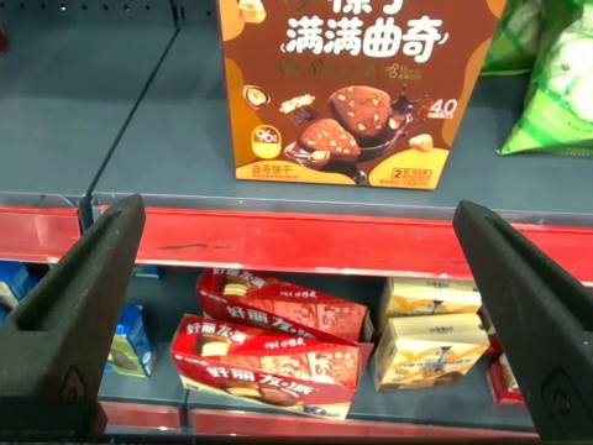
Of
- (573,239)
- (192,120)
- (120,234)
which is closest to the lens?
(120,234)

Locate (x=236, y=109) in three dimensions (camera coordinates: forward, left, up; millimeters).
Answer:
(245, 37, 69)

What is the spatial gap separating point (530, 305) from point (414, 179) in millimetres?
208

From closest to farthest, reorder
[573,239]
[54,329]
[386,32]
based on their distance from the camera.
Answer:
[54,329], [386,32], [573,239]

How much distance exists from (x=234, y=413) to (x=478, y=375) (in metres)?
0.383

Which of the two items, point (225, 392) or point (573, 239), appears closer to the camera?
point (573, 239)

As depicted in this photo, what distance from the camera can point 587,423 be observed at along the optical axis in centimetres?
7.4

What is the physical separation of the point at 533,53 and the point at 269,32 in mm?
301

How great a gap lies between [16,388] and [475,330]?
0.574 metres

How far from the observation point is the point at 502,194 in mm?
291

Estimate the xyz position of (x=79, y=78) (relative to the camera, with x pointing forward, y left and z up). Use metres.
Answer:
(0.380, 0.213, 0.141)

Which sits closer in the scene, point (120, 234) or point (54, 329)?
point (54, 329)

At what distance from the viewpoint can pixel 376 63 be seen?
0.226 m

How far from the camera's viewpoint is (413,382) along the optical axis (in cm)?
60.5

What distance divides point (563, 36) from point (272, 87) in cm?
21.7

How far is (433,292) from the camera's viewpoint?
582mm

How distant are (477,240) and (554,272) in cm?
2.2

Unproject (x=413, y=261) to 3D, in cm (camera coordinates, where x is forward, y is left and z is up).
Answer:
(29.6, -8.4, -2.8)

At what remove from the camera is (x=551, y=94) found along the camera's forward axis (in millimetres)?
297

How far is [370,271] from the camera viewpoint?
298 millimetres

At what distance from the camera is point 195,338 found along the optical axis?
54.4 centimetres

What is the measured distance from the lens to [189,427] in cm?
61.2

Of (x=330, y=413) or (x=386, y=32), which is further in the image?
(x=330, y=413)
